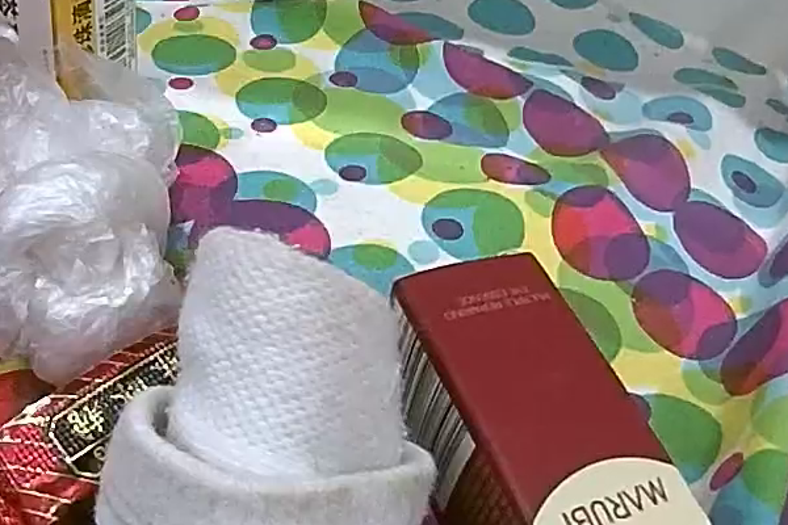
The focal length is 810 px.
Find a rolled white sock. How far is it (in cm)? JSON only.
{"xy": [271, 495], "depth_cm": 9.0}
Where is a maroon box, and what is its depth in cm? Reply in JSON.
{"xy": [547, 429], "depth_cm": 11.7}
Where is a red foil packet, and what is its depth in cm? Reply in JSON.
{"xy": [54, 462], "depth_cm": 11.8}
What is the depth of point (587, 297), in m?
0.176
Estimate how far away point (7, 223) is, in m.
0.133
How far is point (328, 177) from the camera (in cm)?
19.3
